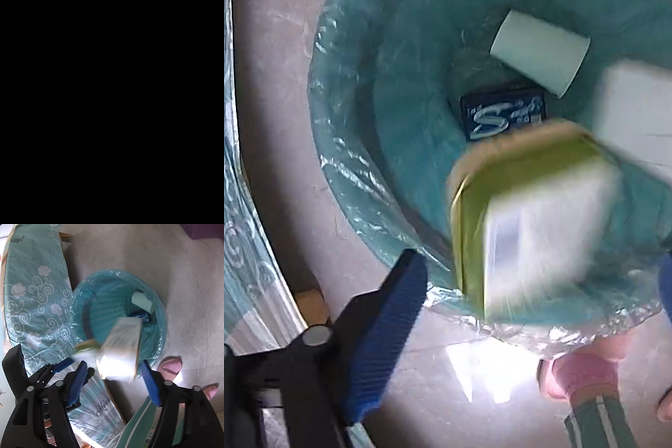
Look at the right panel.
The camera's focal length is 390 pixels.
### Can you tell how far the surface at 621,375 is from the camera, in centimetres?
approx. 57.8 cm

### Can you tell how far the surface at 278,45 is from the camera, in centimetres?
approx. 39.5 cm

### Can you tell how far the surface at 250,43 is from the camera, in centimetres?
approx. 38.1 cm

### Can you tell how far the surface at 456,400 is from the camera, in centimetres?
approx. 57.2 cm

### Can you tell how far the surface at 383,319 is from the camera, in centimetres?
approx. 8.9 cm

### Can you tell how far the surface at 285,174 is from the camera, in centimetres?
approx. 41.7 cm

